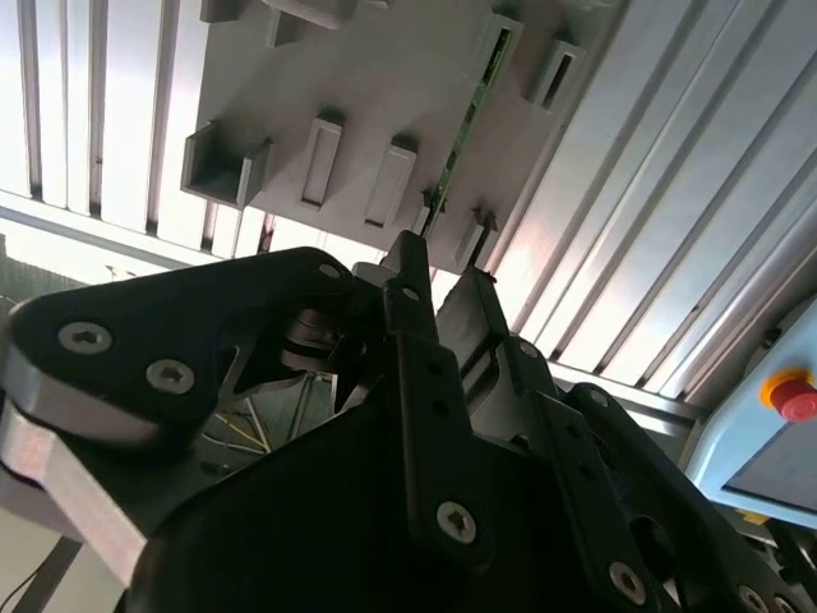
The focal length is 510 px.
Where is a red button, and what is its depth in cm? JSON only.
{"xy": [793, 396], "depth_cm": 34.2}
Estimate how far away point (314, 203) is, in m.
0.323
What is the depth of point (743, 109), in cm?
30.1
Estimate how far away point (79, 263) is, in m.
0.374
